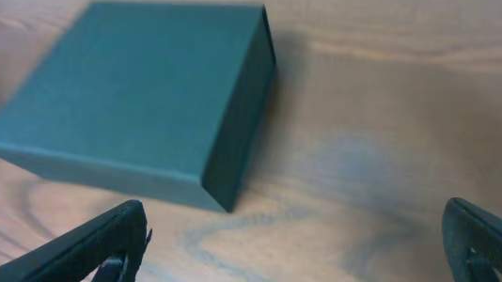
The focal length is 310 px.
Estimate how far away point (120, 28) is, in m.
0.299
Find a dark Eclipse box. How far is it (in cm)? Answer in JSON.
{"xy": [130, 117], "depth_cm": 23.6}
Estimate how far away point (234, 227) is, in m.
0.263
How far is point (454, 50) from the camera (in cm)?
34.3
